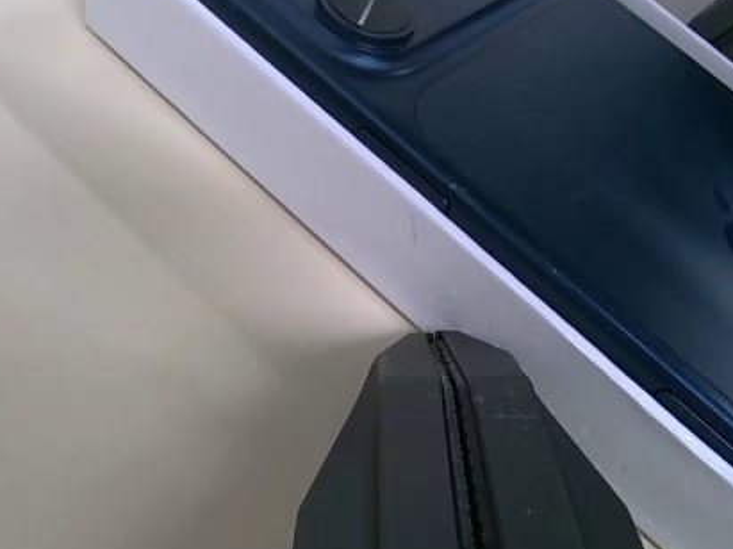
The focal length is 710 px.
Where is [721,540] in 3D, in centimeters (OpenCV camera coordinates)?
(4.5, 3.4, 8.7)

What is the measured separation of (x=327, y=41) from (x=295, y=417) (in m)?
0.054

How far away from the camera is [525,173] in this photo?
100 mm

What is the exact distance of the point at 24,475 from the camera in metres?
0.080

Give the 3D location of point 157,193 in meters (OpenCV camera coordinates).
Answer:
(-0.032, -0.012, 0.107)

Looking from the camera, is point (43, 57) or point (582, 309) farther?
point (43, 57)

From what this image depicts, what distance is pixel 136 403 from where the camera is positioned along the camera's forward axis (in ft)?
0.290

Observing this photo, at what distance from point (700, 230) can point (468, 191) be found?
0.038m

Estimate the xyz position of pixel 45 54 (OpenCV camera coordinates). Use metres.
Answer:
(-0.051, -0.035, 0.114)

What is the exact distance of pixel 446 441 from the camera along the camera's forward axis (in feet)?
0.221

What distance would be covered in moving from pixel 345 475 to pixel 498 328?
0.034 metres

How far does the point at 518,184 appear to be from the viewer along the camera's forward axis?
0.324 feet

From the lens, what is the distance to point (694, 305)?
0.096 m

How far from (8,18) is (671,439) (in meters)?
0.117

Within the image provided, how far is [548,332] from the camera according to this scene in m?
0.087

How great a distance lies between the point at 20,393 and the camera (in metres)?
0.085

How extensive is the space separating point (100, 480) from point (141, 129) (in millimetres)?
53

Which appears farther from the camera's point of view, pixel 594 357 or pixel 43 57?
pixel 43 57

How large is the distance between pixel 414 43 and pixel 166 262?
49mm

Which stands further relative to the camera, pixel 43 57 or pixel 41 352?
pixel 43 57

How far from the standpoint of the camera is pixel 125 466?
0.084 metres
